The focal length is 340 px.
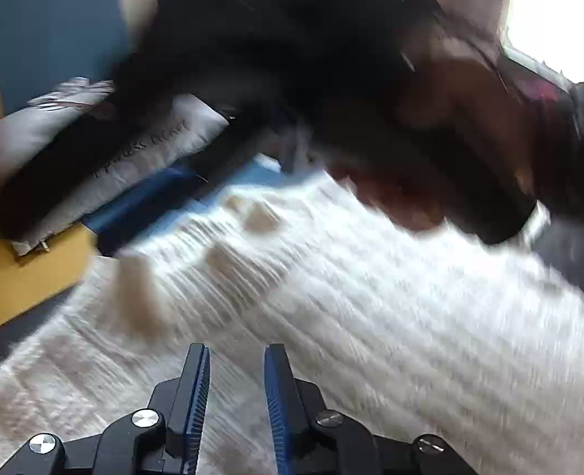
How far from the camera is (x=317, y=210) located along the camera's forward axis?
0.782 feet

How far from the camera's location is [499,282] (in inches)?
8.87

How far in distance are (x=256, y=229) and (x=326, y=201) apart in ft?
0.225

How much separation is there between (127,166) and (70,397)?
0.497 metres

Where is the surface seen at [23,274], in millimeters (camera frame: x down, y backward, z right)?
(46, -361, -370)

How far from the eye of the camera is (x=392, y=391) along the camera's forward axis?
141 mm

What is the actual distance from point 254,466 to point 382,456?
60mm

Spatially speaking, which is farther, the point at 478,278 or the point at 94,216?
the point at 94,216

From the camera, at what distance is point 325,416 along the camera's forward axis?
3.02 inches

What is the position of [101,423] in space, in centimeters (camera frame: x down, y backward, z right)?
(7.1, -10.0, -7.1)

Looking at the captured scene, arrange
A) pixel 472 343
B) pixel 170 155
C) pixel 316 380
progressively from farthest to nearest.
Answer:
pixel 170 155 > pixel 472 343 > pixel 316 380

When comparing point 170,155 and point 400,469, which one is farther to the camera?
point 170,155

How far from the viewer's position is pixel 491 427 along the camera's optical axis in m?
0.131

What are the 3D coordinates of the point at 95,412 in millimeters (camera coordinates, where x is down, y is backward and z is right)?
(69, -103, -75)

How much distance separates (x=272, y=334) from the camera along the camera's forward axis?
0.151 m

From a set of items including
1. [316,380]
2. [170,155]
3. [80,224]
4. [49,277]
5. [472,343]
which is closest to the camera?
[316,380]

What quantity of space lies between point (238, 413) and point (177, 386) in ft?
0.145

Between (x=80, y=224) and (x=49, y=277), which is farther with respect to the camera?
(x=80, y=224)

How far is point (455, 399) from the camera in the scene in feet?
0.468

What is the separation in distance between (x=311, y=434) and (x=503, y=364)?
15.6 centimetres

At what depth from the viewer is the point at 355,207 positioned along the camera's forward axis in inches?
9.94

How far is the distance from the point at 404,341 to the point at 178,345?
11.3 centimetres

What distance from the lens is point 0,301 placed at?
31.8cm
